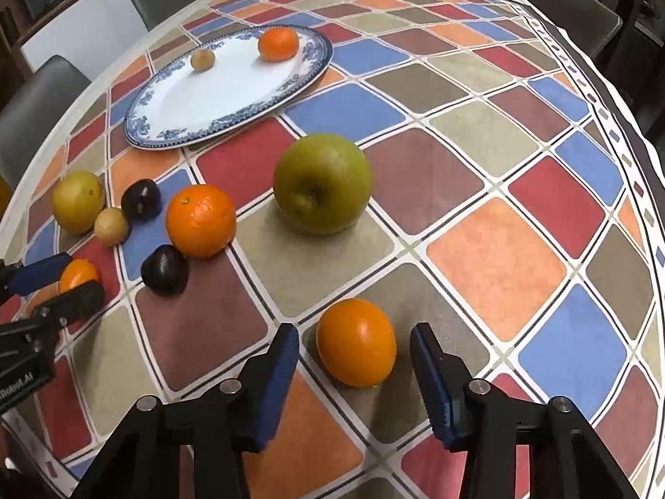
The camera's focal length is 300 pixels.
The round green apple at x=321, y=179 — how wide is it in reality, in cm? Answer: 4.7
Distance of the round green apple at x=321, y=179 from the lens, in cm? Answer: 12.4
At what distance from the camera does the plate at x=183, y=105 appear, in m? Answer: 0.221
